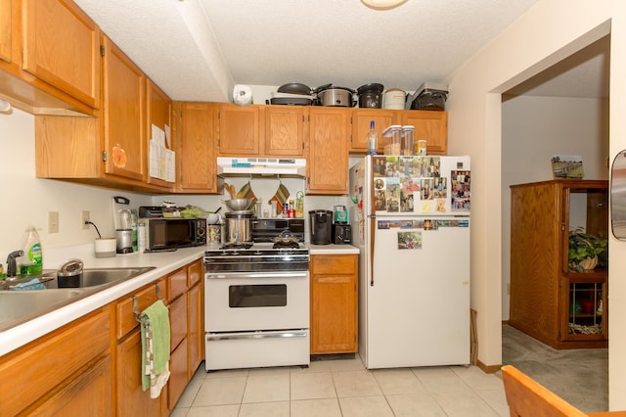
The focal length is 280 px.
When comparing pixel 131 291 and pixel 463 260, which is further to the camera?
pixel 463 260

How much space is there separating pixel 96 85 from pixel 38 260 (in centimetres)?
92

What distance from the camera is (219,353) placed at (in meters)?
2.14

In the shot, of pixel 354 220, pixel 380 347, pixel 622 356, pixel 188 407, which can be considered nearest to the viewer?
pixel 622 356

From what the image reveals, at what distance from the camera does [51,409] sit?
81cm

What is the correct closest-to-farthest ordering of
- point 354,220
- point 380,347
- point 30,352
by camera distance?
point 30,352 → point 380,347 → point 354,220

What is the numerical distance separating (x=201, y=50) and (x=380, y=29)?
1216mm

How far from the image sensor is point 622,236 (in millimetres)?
1254

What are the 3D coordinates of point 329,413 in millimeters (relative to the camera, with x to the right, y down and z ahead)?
(98, 1247, 1724)

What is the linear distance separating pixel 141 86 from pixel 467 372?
3.17 meters

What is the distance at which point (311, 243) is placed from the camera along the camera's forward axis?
266cm

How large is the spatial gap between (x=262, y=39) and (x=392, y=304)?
223cm

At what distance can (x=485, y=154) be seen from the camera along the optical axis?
87.3 inches

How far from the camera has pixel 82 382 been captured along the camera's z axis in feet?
3.09

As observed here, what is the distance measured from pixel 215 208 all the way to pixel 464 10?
257 centimetres

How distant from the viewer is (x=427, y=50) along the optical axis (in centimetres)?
227

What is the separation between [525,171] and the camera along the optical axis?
126 inches

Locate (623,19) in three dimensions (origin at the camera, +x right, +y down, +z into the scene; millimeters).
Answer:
(1414, -862, 1289)

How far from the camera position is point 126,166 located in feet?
5.67

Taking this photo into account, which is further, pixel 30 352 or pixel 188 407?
pixel 188 407

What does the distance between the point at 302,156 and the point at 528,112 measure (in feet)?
8.71

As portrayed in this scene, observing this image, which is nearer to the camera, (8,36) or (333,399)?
(8,36)

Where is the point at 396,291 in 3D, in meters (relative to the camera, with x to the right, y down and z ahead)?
(0.64, 0.63, 2.17)
